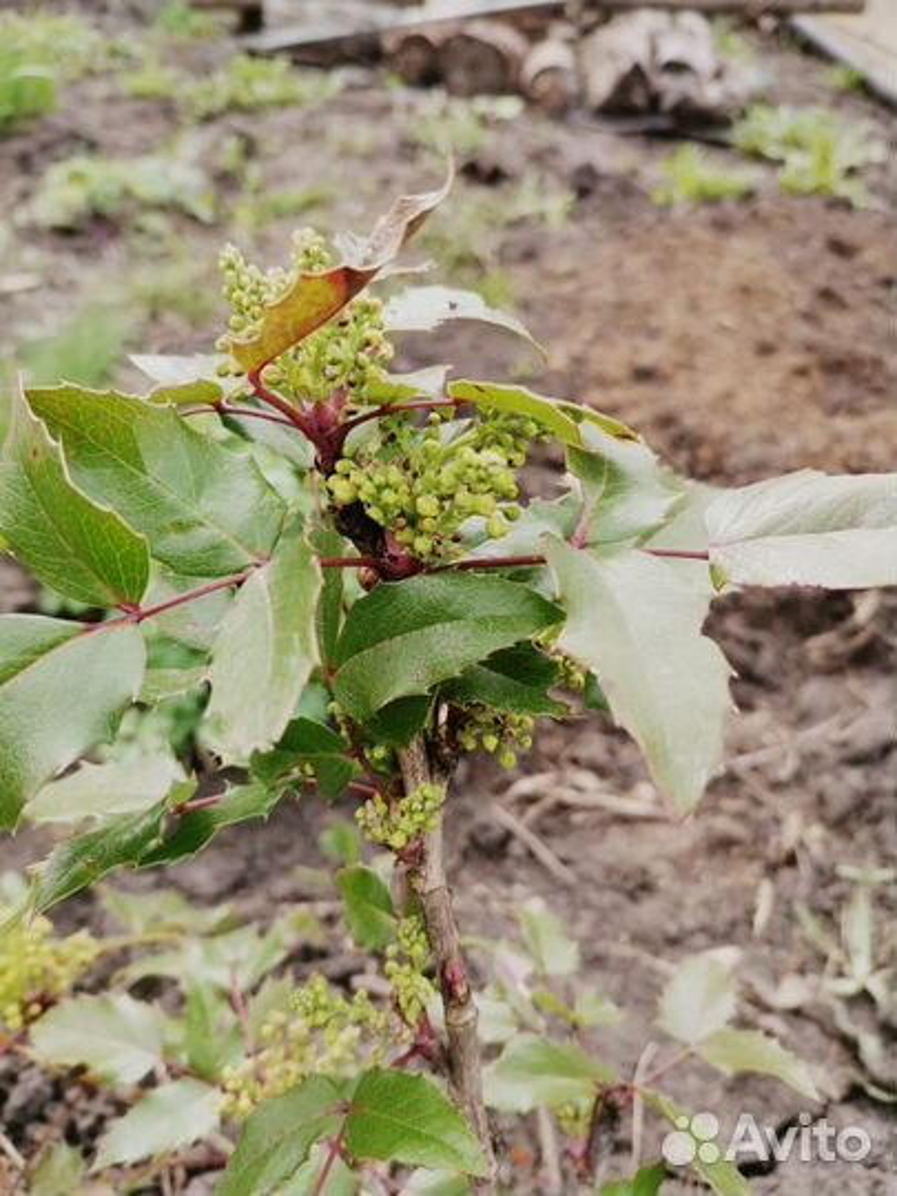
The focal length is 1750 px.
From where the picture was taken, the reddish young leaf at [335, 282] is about 43 centimeters away.
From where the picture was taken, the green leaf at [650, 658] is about 42 centimeters away.
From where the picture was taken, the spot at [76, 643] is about 46 centimeters away.
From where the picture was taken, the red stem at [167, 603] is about 47 centimeters away.
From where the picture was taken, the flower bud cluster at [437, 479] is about 47 centimeters away.
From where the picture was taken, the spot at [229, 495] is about 47 centimeters away.
